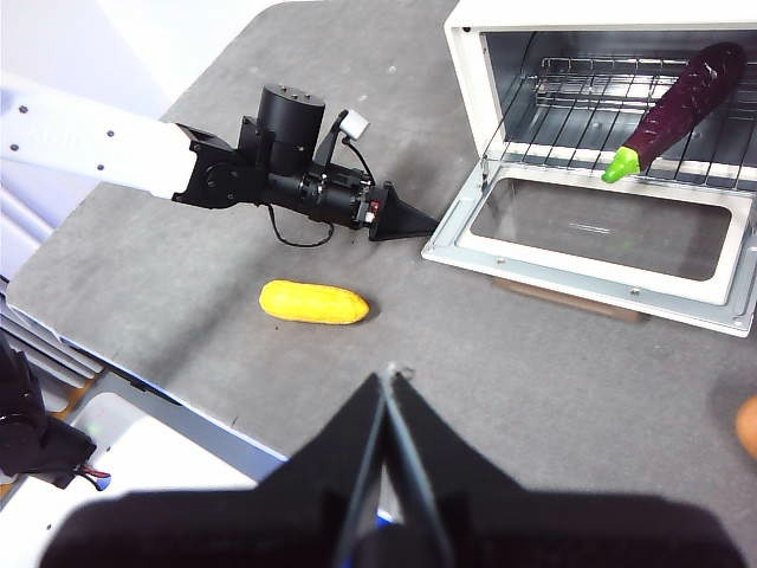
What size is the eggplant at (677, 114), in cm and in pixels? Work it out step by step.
Real size ≈ 14.4 cm
Endpoints: (626, 174), (737, 45)
Size in pixels = √((737 - 626)² + (174 - 45)²) = 170 px
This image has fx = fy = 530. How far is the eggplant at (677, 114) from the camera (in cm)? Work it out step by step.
Depth = focal length × real size / size in pixels = 530 × 14.4 / 170 = 44.9 cm
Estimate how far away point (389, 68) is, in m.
0.82
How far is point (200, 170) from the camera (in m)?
0.46
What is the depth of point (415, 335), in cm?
54.5
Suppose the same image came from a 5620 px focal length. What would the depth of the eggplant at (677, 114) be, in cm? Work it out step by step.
Depth = focal length × real size / size in pixels = 5620 × 14.4 / 170 = 476.0 cm
